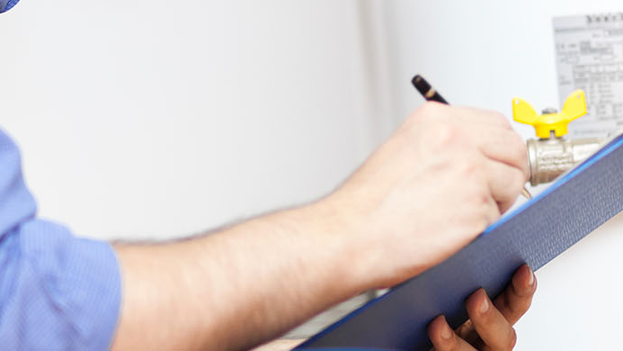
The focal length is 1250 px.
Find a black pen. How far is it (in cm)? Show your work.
Location: (439, 99)
Endpoints: (414, 75), (532, 197)
Apparent size = sqrt((532 - 414)**2 + (197 - 75)**2) = 170 px
Real size ~ 10.0 cm
Distance = focal length * real size / apparent size = 1250 * 10.0 / 170 = 73.5 cm
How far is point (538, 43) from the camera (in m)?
1.042
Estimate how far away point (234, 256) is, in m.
0.524
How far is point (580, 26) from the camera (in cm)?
102.3
